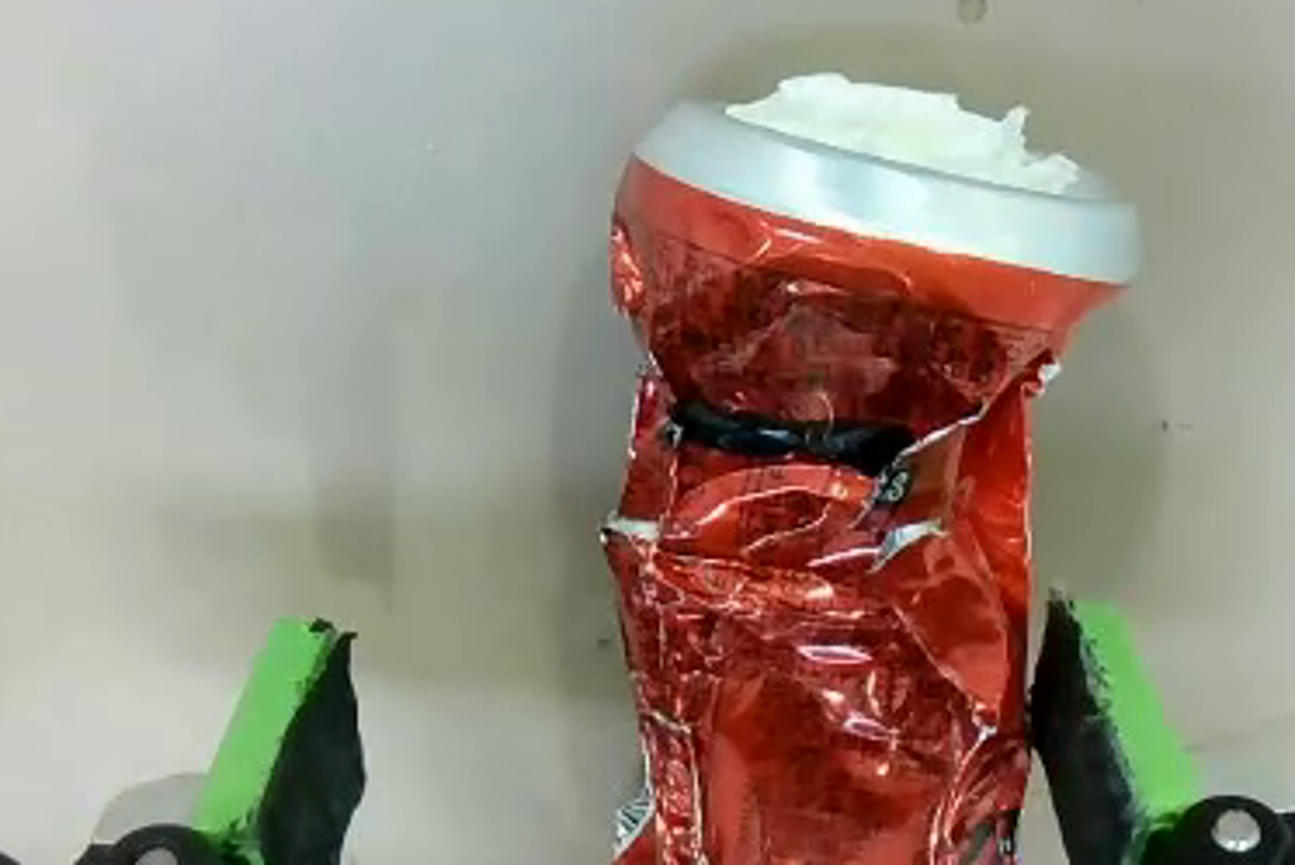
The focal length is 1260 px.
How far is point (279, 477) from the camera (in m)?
0.157
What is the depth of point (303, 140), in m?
0.143
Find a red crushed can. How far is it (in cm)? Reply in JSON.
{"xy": [828, 592], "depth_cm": 12.0}
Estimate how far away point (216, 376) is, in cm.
15.2
